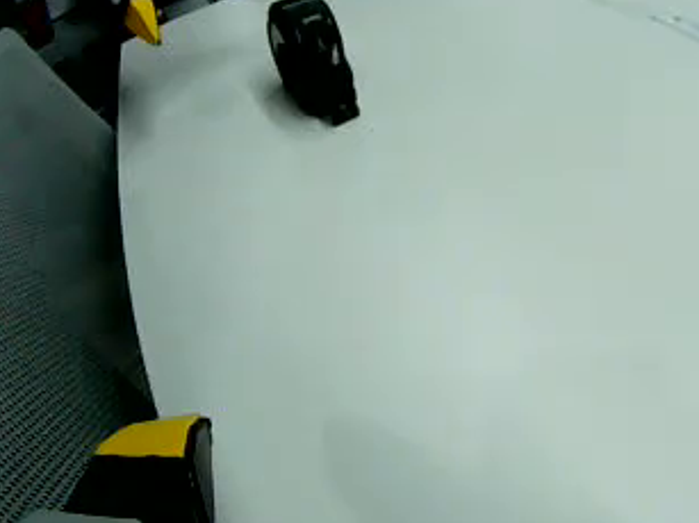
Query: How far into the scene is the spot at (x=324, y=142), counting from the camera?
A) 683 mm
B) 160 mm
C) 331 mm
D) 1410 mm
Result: C)
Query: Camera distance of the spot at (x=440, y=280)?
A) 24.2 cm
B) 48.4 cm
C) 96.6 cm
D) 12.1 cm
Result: A)
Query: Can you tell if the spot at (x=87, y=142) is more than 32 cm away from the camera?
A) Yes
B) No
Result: A)
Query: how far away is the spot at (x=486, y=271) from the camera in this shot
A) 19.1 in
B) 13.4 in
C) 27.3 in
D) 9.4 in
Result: D)
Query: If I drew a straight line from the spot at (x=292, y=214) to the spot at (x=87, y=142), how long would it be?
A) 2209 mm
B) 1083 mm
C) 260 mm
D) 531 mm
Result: C)
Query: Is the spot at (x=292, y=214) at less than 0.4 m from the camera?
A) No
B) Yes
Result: B)
